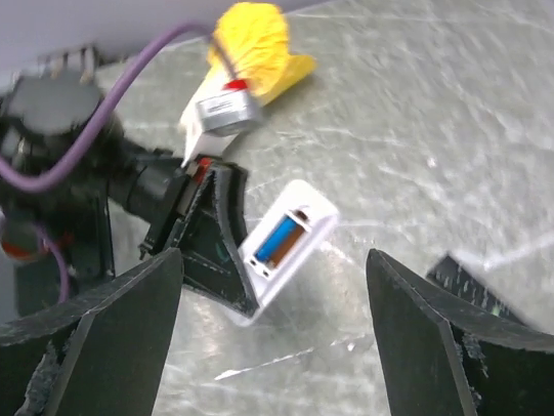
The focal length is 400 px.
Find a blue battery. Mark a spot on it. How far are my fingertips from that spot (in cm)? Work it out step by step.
Where the fingertips would meet: pixel (272, 259), depth ≈ 14.9 cm
Blue battery: pixel (281, 234), depth ≈ 31.8 cm
Ahead = object depth − fingertip depth = 31.8 − 14.9 = 16.9 cm
Right of the fingertips ≈ 0.1 cm
Down from the fingertips ≈ 0.1 cm
Total distance = √(ahead² + right² + down²) = √(16.9² + 0.1² + 0.1²) = 16.9 cm
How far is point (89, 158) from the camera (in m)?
0.299
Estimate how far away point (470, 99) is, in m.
0.563
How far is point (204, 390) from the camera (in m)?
0.446
